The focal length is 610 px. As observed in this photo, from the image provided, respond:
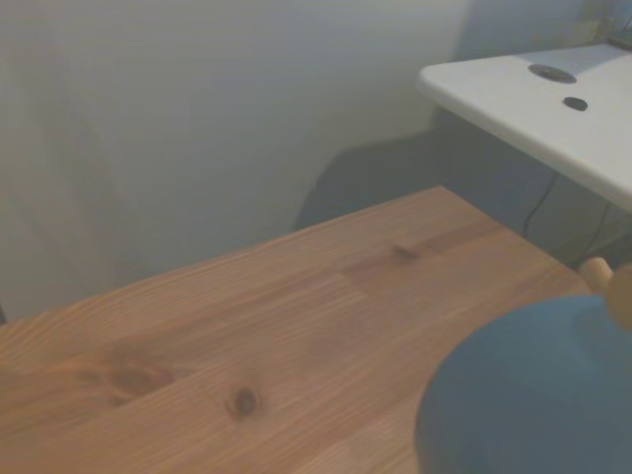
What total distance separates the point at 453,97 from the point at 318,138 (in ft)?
0.679

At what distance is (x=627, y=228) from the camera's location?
187.8 cm

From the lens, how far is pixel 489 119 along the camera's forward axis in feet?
2.295

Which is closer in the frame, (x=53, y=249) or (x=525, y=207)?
(x=53, y=249)

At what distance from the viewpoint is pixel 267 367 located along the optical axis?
14.08 inches

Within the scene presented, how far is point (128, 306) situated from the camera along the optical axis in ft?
1.243

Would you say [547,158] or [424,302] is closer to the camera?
[424,302]

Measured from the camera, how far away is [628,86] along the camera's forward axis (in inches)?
34.88

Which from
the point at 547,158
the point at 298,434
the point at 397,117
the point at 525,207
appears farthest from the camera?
the point at 525,207

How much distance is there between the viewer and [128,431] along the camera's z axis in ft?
1.016

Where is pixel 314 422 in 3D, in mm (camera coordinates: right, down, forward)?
(0, 100, 332)

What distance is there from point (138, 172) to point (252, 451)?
0.469 metres

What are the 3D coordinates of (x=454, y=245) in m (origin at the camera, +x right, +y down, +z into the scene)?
(0.115, 0.004, 0.498)

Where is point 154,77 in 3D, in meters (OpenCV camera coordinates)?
(-0.169, -0.173, 0.649)

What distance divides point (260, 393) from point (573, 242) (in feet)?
5.103

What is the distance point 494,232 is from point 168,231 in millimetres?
431

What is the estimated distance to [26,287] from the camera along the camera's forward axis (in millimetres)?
704

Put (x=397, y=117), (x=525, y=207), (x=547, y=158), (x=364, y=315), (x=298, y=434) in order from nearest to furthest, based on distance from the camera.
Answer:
(x=298, y=434)
(x=364, y=315)
(x=547, y=158)
(x=397, y=117)
(x=525, y=207)

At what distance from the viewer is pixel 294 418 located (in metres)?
0.332

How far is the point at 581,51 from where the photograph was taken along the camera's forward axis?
99.3 cm

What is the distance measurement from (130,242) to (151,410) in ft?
1.535

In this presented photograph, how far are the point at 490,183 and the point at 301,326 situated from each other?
37.13 inches

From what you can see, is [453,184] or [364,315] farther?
[453,184]
